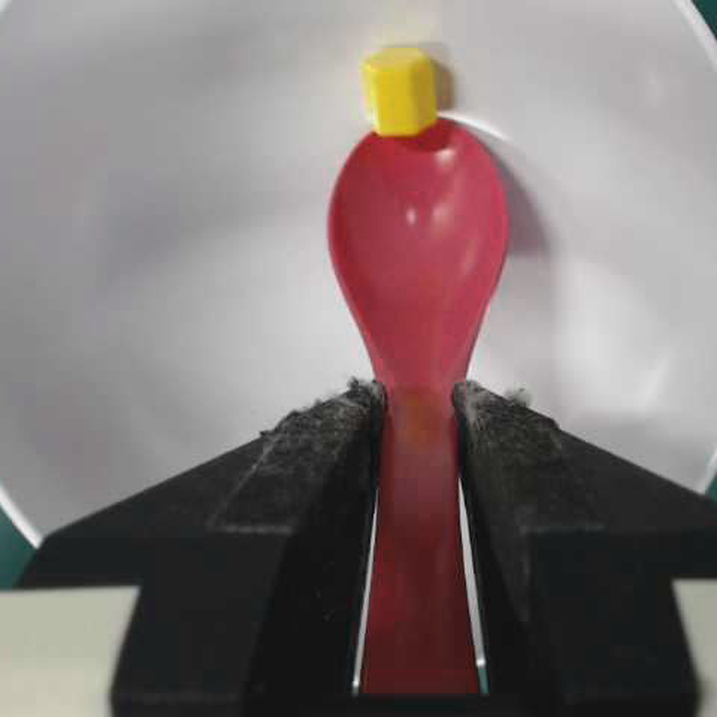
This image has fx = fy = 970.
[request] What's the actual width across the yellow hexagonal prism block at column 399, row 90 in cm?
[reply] 1.6
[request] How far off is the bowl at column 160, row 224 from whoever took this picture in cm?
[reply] 22.0
